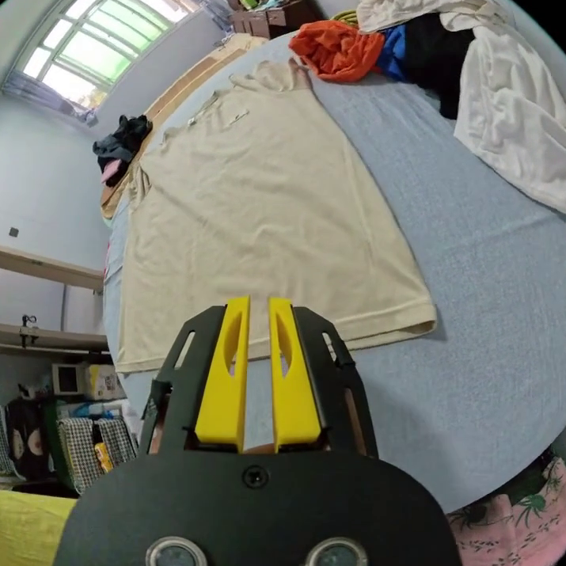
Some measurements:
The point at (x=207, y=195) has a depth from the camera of 50 cm.
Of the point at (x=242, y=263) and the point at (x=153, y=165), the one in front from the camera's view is the point at (x=242, y=263).
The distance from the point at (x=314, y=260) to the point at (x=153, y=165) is 78 cm.
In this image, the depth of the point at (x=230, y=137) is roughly 53 cm.
